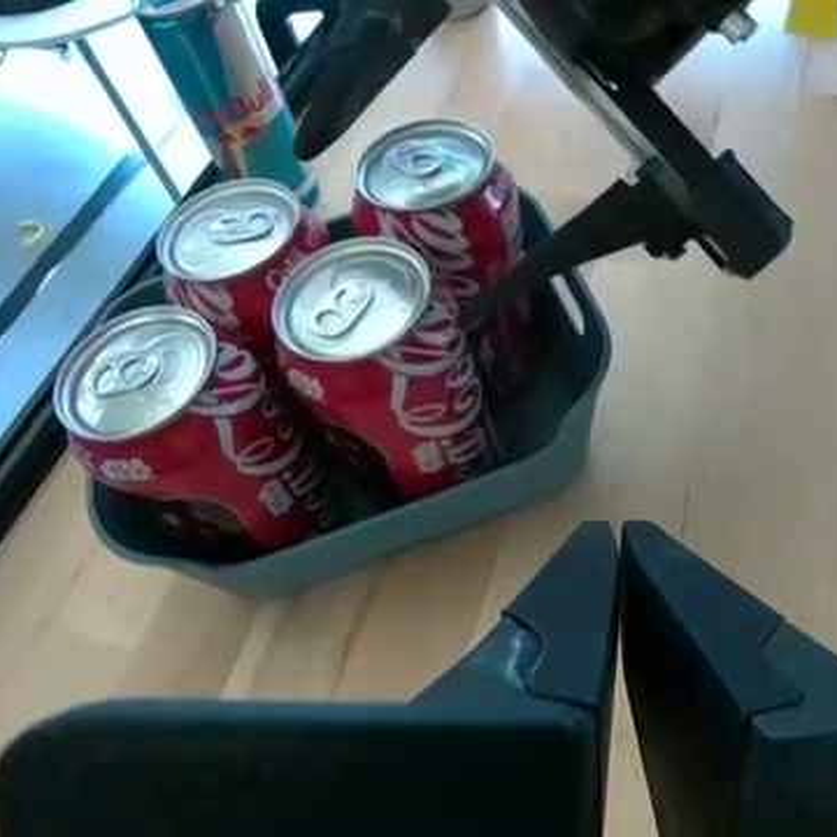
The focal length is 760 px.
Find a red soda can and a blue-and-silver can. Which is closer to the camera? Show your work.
Red soda can: pixel (240, 233), depth: about 27.7 cm
Blue-and-silver can: pixel (203, 33), depth: about 37.1 cm
Compare the depths: 27.7 < 37.1
Closer: red soda can
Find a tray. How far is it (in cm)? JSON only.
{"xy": [528, 431], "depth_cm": 35.9}
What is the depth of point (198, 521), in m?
0.267
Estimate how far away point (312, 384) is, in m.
0.253
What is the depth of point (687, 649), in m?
0.070
